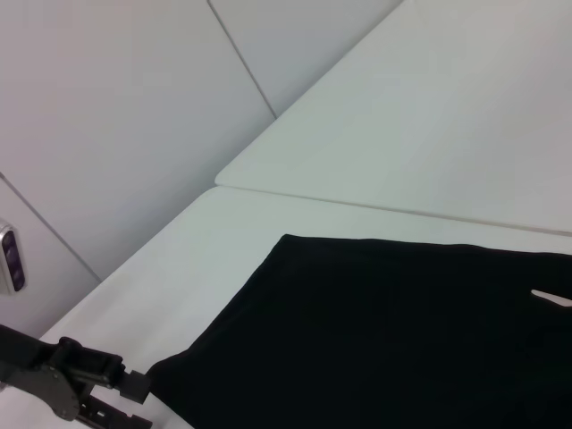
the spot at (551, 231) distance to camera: 16.6 in.
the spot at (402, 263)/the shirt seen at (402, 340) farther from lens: The spot at (402, 263).
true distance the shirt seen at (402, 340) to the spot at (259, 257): 9.3 in.
